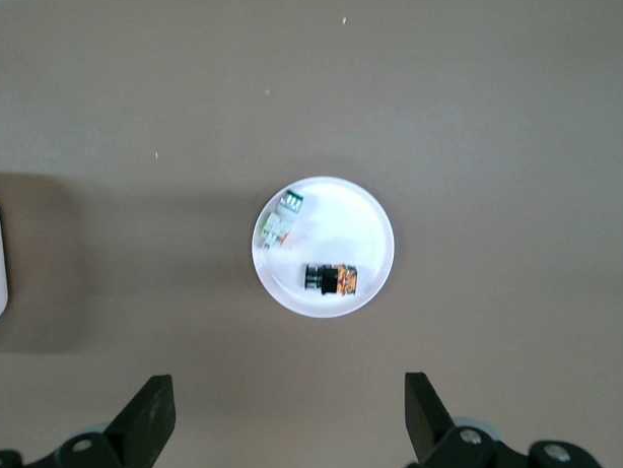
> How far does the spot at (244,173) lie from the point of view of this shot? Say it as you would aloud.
fifty-two centimetres
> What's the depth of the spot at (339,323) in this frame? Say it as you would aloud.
fifty-four centimetres
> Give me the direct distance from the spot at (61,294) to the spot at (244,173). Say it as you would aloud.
thirty-one centimetres
